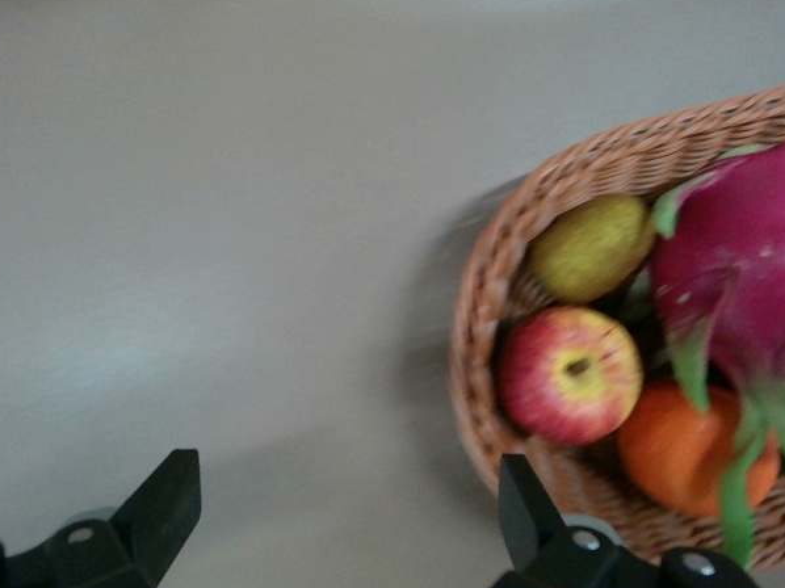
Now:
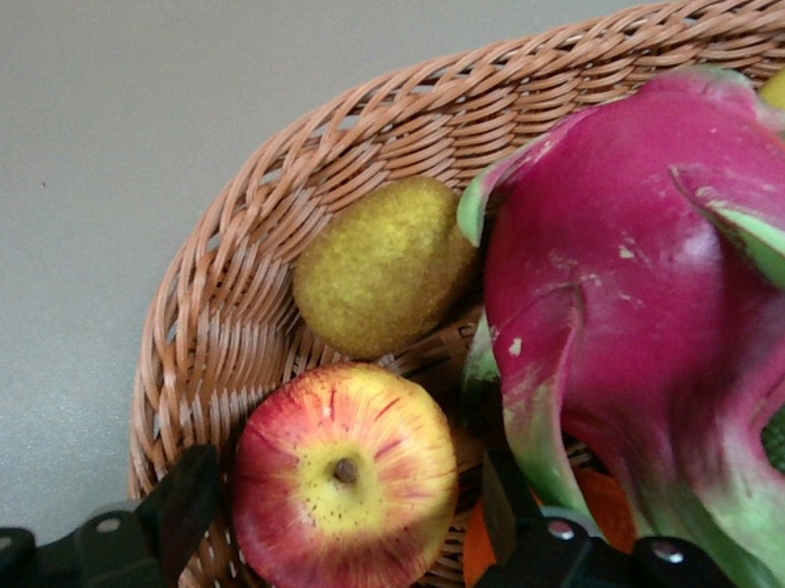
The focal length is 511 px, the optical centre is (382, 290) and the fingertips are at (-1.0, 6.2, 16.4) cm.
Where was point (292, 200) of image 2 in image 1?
[545, 207]
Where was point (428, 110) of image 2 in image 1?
[634, 152]
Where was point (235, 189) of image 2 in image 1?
[518, 201]
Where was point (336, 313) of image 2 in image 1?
[571, 277]
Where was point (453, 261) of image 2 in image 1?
[644, 249]
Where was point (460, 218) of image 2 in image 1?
[655, 223]
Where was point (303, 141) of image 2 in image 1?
[559, 171]
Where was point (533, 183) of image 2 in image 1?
[704, 203]
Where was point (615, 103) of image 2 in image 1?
[760, 154]
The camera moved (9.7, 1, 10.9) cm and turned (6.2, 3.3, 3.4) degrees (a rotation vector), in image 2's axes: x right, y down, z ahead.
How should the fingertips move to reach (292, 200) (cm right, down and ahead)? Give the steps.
Match in image 1: (545, 207)
Lens distortion: small
Corrected for the turn = (545, 207) rotated by (-6.2, -3.3, -3.4) degrees = (508, 255)
Shift in x = 508 - 292 = 216 px
Pixels from centre = 508 - 382 = 126 px
Depth = (focal length * move right - pixels from centre * move ahead) / shift = (511 * 9.7 - 126 * 10.9) / 216 = (4956.7 - 1373.4) / 216 = 3583.3 / 216 = 16.6 cm
Right of the camera = (x - centre x) * depth / focal length = (292 - 382) * 16.6 / 511 = -2.9 cm
Down from the camera = (y - centre y) * depth / focal length = (200 - 290) * 16.6 / 511 = -2.9 cm
From the fingertips = (right, down, depth) - fingertips = (-2.9, -2.9, 16.6) - (-1.0, 6.2, 16.4) = (-1.9, -9.1, 0.2) cm
Is that point where the fingertips would close? no
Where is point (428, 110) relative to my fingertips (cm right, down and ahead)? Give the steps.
Match in image 1: (634, 152)
Lens distortion: small
Corrected for the turn = (634, 152) rotated by (-6.2, -3.3, -3.4) degrees = (586, 200)
Shift in x = 586 - 428 = 158 px
Pixels from centre = 586 - 382 = 204 px
Depth = (focal length * move right - pixels from centre * move ahead) / shift = (511 * 9.7 - 204 * 10.9) / 158 = (4956.7 - 2223.6) / 158 = 2733.1 / 158 = 17.3 cm
Right of the camera = (x - centre x) * depth / focal length = (428 - 382) * 17.3 / 511 = 1.6 cm
Down from the camera = (y - centre y) * depth / focal length = (110 - 290) * 17.3 / 511 = -6.1 cm
From the fingertips = (right, down, depth) - fingertips = (1.6, -6.1, 17.3) - (-1.0, 6.2, 16.4) = (2.6, -12.3, 0.9) cm
Is that point where the fingertips would close? no
